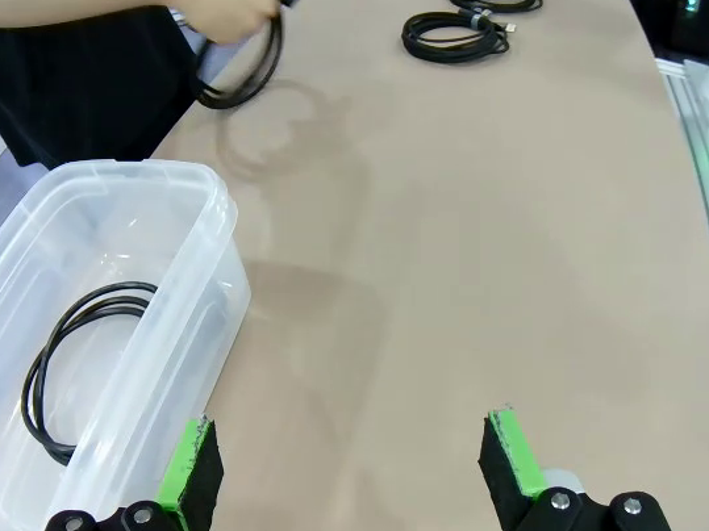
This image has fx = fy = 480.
How far is the point at x=651, y=525 located from the point at x=570, y=249?
[A] 0.180 m
[B] 0.901 m
[C] 0.527 m
[D] 0.308 m
D
From the camera's point of view, which is nearer: the point at x=272, y=402 or the point at x=613, y=179?
[A] the point at x=272, y=402
[B] the point at x=613, y=179
A
Is the point at x=570, y=249 nearer than 0.72 m to the camera or not?
[A] No
[B] Yes
B
Assess if the point at x=567, y=429 is at a larger distance from the camera than the point at x=274, y=253.
[A] Yes
[B] No
B
Give the 3D distance separating the point at x=272, y=402 and the point at x=588, y=128.
[A] 0.206 m
[B] 0.401 m
B
